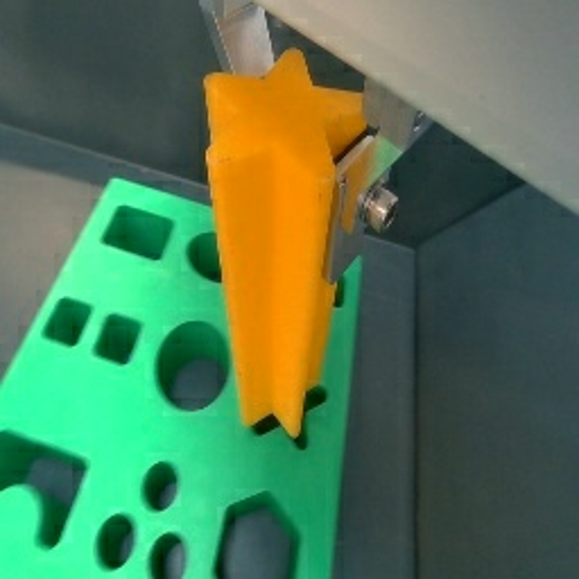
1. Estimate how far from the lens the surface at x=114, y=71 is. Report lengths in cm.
33.7 cm
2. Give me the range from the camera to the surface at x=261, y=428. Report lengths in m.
0.248 m
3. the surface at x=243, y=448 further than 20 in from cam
no
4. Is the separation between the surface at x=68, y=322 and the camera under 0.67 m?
yes
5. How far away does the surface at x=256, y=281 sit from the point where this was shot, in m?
0.133 m
